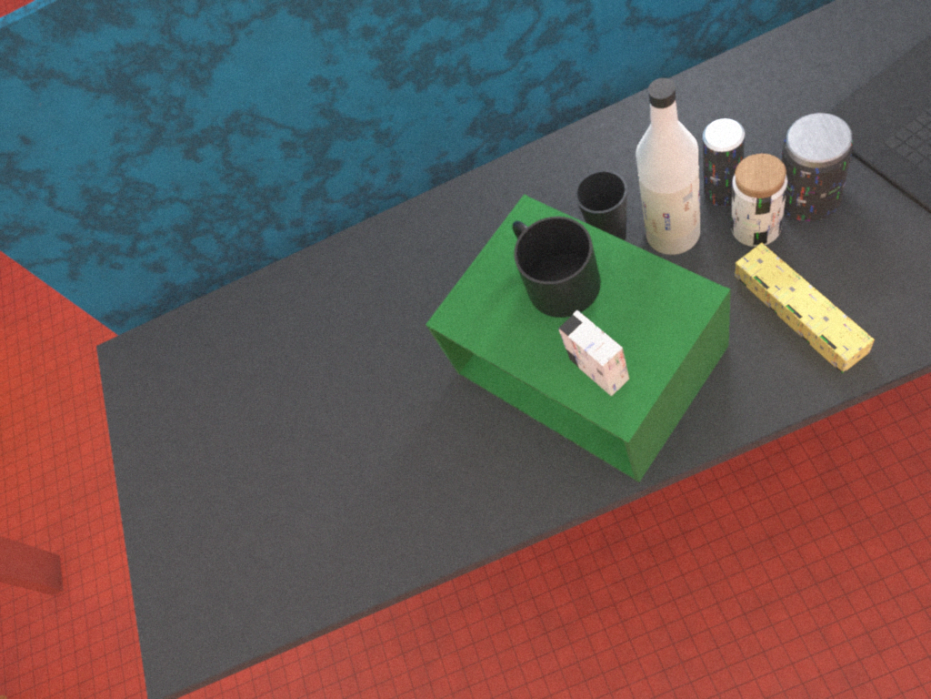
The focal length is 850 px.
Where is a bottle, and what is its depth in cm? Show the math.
Position in the image: (668, 175)
Edge pixels: (637, 167), (697, 165)
Size in pixels = sqrt((697 - 637)^2 + (167 - 165)^2) = 60 px
Actual size ≈ 7.3 cm
Distance = focal length * actual size / size in pixels = 850 * 7.3 / 60 = 103.4 cm
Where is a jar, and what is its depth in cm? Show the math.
Position in the image: (758, 199)
Edge pixels: (732, 198), (783, 201)
Size in pixels = sqrt((783 - 732)^2 + (201 - 198)^2) = 51 px
Actual size ≈ 6.4 cm
Distance = focal length * actual size / size in pixels = 850 * 6.4 / 51 = 106.7 cm
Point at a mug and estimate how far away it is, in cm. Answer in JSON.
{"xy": [556, 260], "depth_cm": 107.6}
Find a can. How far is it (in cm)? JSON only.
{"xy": [721, 159], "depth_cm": 113.2}
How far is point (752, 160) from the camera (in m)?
1.10
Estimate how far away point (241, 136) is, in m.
1.26
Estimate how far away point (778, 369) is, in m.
1.11
